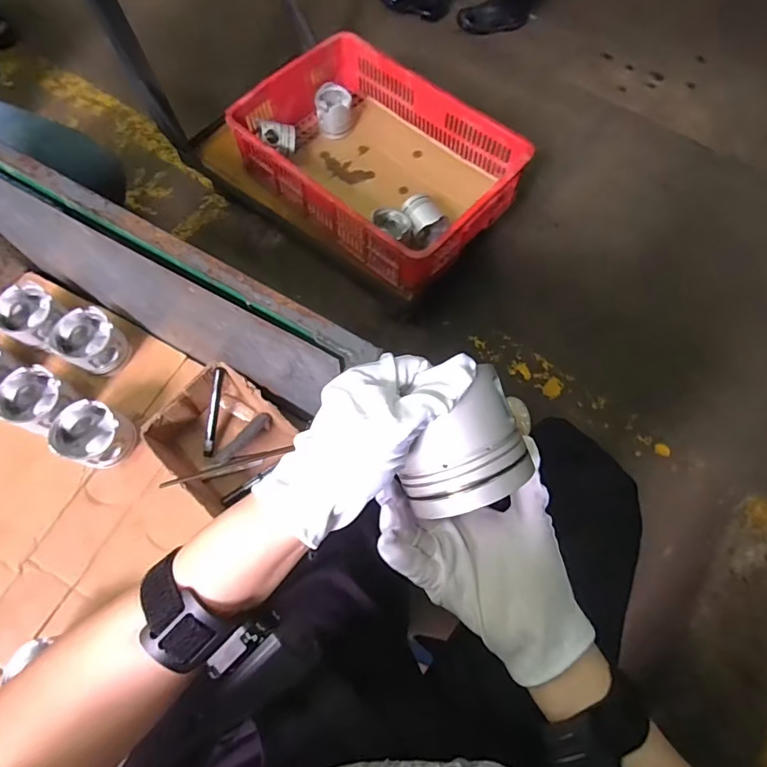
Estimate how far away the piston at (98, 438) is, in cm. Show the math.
Edge pixels: (58, 414), (125, 457)
Physical span ≈ 12.7 cm
Span in pixels = √((125 − 58)² + (457 − 414)²) = 80 px
Focal length ≈ 470 px
Depth = focal length × physical span / span in pixels = 470 × 12.7 / 80 = 74.6 cm
